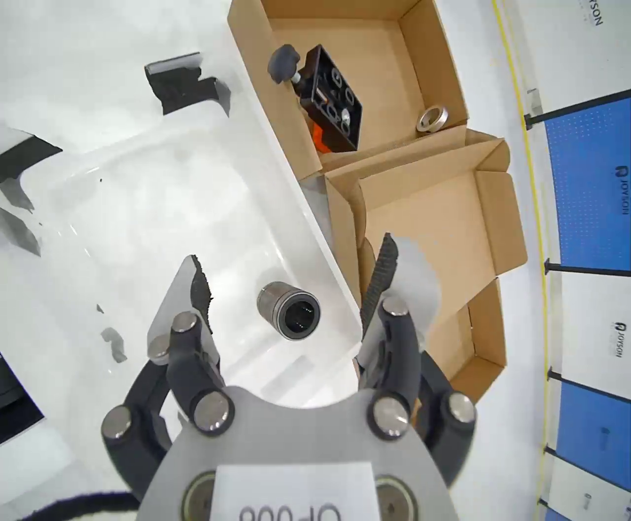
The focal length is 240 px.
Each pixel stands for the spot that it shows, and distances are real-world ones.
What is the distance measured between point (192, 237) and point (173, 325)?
19.6 cm

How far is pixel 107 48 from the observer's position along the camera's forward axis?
215mm

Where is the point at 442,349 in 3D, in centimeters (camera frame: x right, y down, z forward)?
(27.3, 19.7, 45.8)

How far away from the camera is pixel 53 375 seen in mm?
207

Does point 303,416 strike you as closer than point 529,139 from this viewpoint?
Yes

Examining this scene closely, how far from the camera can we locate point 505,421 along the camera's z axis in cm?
191.8

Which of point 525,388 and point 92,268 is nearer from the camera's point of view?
point 92,268

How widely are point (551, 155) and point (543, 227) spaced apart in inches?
24.44

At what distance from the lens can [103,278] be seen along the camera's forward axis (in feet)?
0.734

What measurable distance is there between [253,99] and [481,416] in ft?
8.265

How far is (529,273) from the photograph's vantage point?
192.6 cm

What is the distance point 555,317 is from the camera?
7.245 ft

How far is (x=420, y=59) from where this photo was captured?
15.08 inches

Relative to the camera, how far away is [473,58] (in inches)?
58.57

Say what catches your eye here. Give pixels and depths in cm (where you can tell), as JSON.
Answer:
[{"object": "knob", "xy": [330, 105], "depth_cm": 25.1}, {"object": "dark cylindrical bearing", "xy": [288, 310], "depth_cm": 24.0}, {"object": "silver ring", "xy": [432, 119]}, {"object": "clear plastic tray", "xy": [148, 197]}]

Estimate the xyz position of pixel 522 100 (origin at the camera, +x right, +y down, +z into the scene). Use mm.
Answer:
(1781, -1225, 1772)

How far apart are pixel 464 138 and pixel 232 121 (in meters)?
0.365

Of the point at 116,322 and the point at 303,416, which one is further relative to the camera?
the point at 116,322
